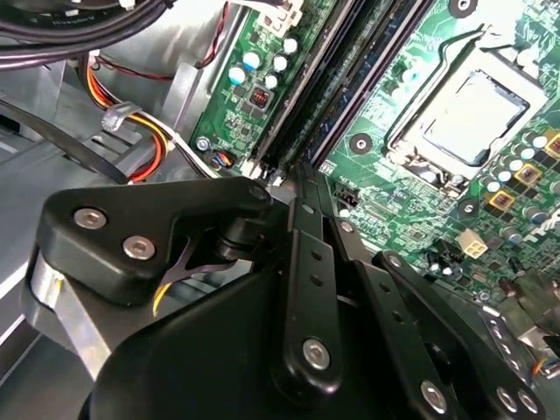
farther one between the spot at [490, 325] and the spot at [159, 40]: spot at [490, 325]
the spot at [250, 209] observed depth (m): 0.107
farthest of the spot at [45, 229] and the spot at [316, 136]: spot at [316, 136]
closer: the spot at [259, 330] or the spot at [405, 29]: spot at [259, 330]
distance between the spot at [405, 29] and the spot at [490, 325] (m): 0.196
